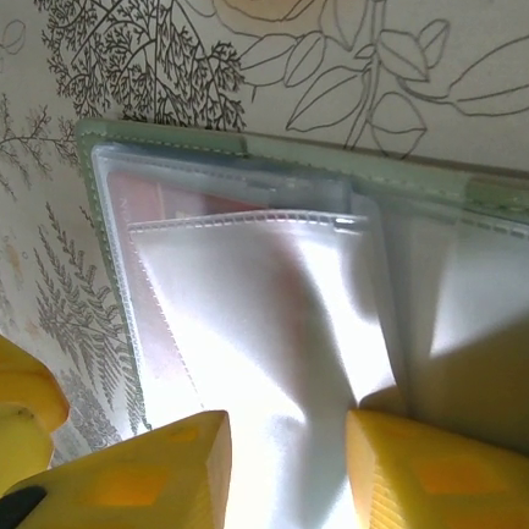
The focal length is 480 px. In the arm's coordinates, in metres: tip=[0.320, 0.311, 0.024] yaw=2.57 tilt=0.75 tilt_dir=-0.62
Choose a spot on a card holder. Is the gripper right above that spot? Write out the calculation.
Card holder: pixel (528, 200)
Where the gripper would land: (306, 421)
Gap right in the picture ≈ 0.032 m
Gap up in the picture ≈ 0.050 m
Picture right, in the arm's axes = (cos(yaw), sin(yaw)) = (cos(2.57), sin(2.57)) = (-0.841, 0.541)
Picture up, in the arm's axes = (-sin(yaw), cos(yaw)) = (-0.541, -0.841)
Move = gap right * picture right + gap up * picture up = 0.032 * (-0.841, 0.541) + 0.050 * (-0.541, -0.841) = (-0.054, -0.025) m
Target = tip + move = (0.320, 0.311) + (-0.054, -0.025) = (0.266, 0.286) m
Distance to move = sqrt((-0.054)^2 + (-0.025)^2) = 0.060 m
Lined up (within 0.02 m)? 0.060 >= 0.02, so no
